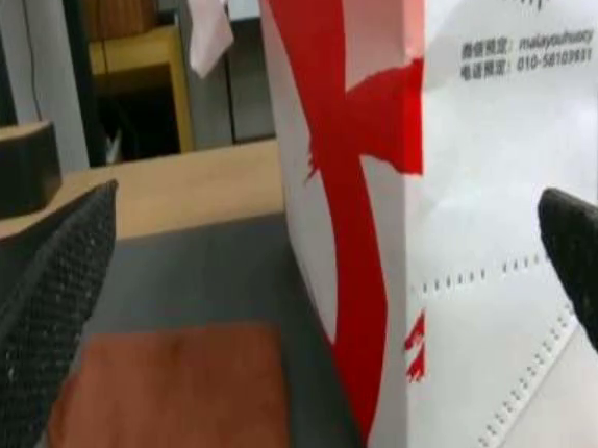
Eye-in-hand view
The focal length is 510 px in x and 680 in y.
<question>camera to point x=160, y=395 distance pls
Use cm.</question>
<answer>28.6 cm</answer>
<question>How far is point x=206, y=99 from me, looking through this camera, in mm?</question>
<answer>2852 mm</answer>
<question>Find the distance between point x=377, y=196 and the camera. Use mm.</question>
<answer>197 mm</answer>
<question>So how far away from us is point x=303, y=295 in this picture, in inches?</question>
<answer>15.8 in</answer>
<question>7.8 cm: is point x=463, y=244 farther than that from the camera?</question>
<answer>yes</answer>
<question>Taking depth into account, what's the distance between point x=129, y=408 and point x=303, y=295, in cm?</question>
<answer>16.2 cm</answer>
